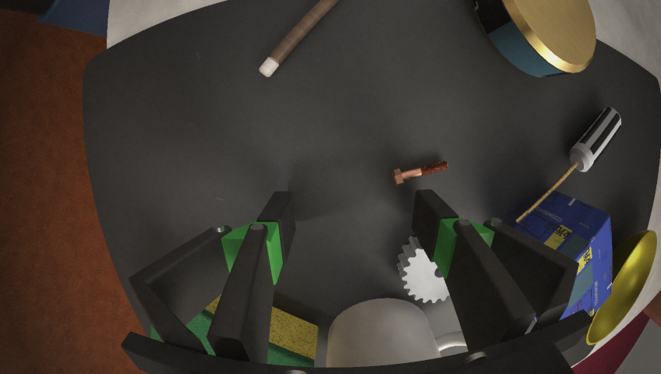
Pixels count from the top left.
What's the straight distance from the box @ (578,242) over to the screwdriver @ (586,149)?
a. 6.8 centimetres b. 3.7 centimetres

a

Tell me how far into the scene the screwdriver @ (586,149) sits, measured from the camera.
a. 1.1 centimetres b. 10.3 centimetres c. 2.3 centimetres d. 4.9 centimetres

b

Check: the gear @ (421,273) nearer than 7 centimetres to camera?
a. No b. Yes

a

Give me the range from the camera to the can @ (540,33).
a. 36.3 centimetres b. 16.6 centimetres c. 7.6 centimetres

c

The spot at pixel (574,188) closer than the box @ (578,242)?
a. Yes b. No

b

